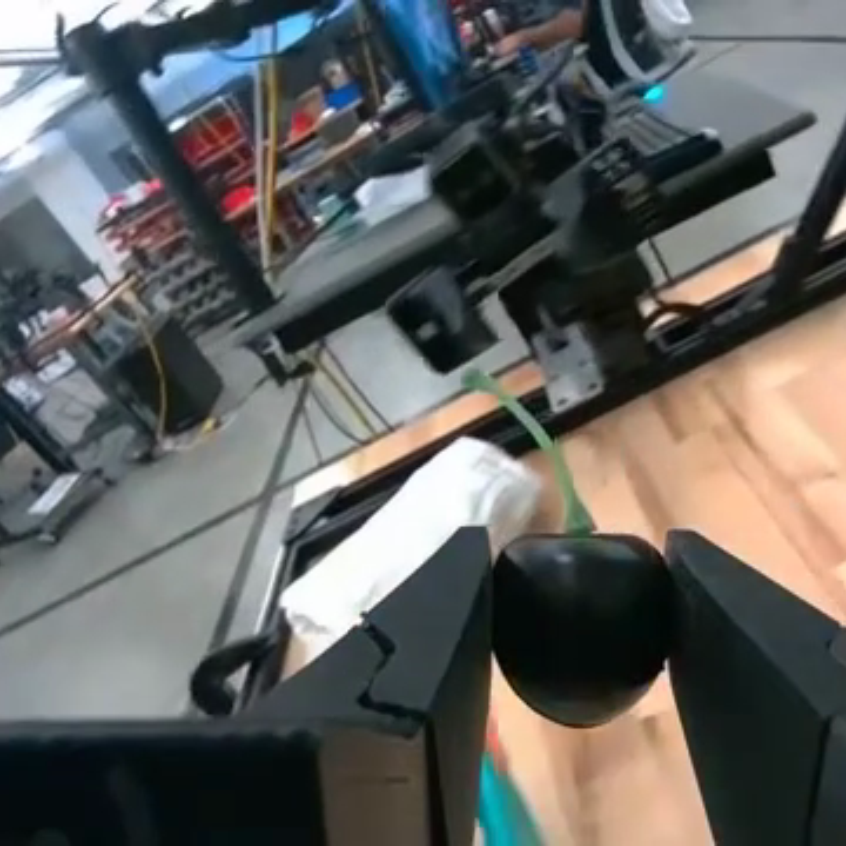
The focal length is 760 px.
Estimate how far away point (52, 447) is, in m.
4.08
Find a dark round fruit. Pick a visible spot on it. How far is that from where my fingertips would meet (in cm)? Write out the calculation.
Where the fingertips would meet: pixel (575, 564), depth ≈ 11.0 cm
Dark round fruit: pixel (579, 583), depth ≈ 9.2 cm
Forward = object depth - fingertip depth = 9.2 - 11.0 = -1.8 cm
Right of the fingertips ≈ -0.1 cm
Down from the fingertips ≈ -0.1 cm
Straight-line distance = √(forward² + right² + down²) = √((-1.8)² + (-0.1)² + (-0.1)²) = 1.8 cm
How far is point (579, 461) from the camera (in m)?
0.64
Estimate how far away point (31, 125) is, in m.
4.26
